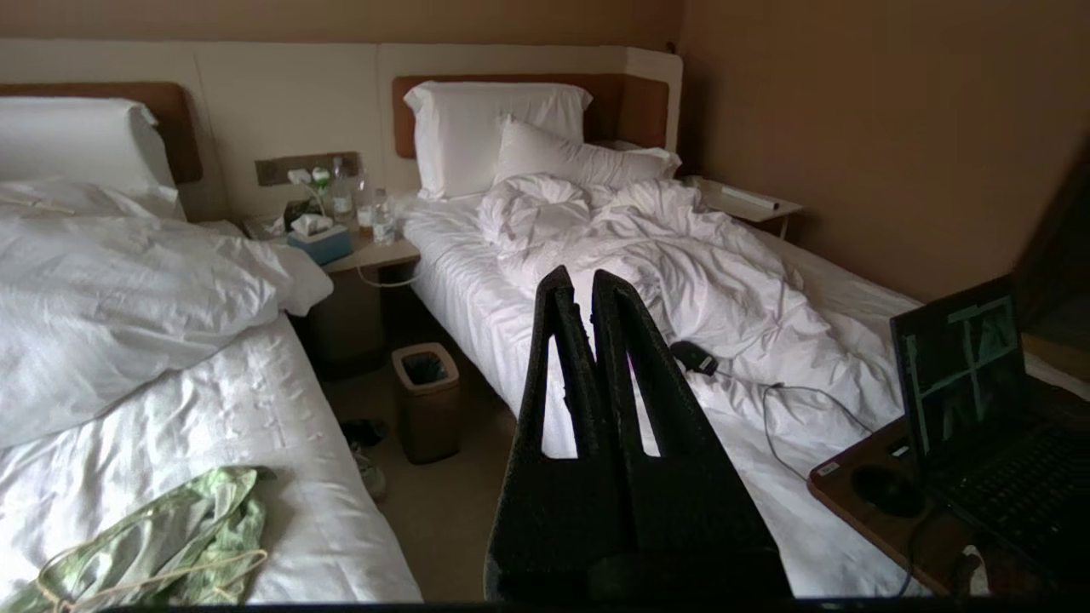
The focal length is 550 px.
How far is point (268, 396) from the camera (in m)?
1.061
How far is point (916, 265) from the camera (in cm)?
216.1
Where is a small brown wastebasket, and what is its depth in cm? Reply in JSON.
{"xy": [427, 399], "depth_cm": 163.1}
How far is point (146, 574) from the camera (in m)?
0.710
